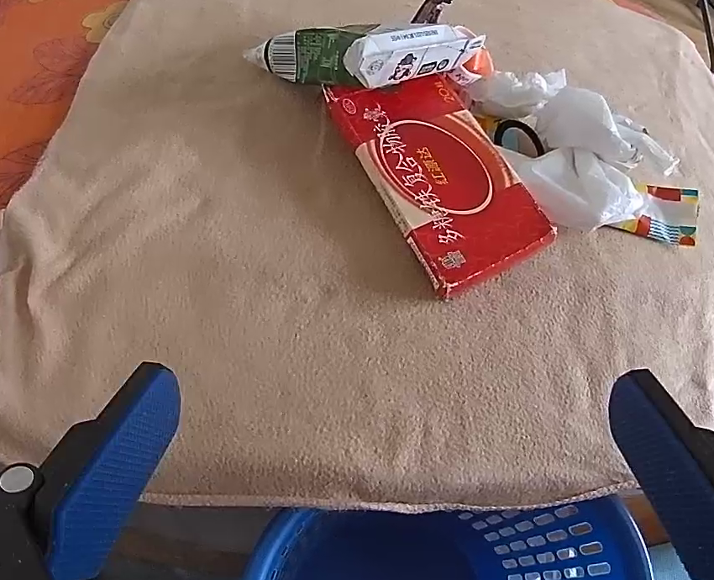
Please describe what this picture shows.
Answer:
A gripper with two blue-padded fingers faces a beige cloth holding a red box, crumpled white plastic and other packaging, with a blue basket at the near edge.
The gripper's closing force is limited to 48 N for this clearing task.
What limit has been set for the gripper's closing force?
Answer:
48 N
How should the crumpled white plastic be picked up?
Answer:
Pinch a raised fold gently and lift it slowly so that the thin plastic does not slip or tear.
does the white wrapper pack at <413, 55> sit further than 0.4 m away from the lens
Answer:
no
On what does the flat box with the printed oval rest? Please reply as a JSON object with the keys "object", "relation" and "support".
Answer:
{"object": "flat box with printed oval", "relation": "on", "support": "beige cloth"}
